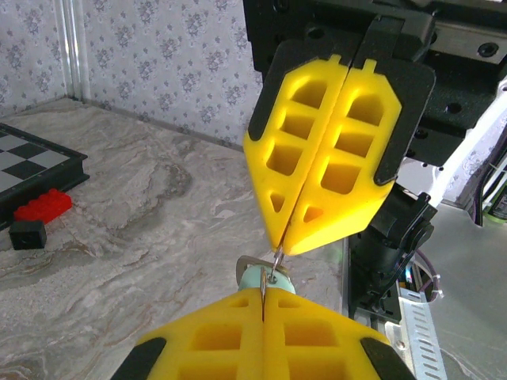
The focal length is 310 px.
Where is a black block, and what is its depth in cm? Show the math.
Location: (28, 233)
Opposite edges: (27, 221), (27, 249)
Size in the image = 249 - 221 = 28 px
True size ≈ 3.6 cm
Distance from the camera = focal length × true size / size in the image = 310 × 3.6 / 28 = 39.9 cm
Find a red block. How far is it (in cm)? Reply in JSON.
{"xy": [43, 204], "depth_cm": 42.2}
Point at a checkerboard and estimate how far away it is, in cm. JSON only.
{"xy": [32, 158], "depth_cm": 46.8}
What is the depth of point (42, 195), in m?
0.436
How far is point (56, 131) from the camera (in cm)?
62.6
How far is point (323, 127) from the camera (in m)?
0.099
